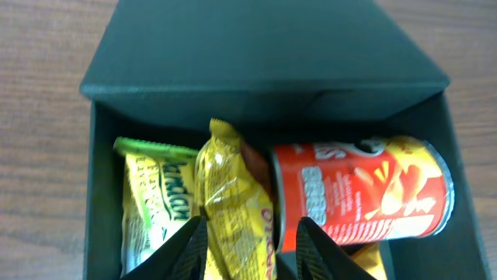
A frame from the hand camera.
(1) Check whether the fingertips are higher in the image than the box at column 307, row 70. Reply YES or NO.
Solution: NO
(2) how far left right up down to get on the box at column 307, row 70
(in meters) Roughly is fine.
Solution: 0.03 to the right, then 0.05 up
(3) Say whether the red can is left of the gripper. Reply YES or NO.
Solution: NO
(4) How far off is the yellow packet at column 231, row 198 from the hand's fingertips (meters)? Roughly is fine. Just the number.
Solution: 0.04
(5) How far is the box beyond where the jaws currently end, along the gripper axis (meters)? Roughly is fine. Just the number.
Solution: 0.07
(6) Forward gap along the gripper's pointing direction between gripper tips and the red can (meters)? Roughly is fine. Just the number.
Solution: 0.04
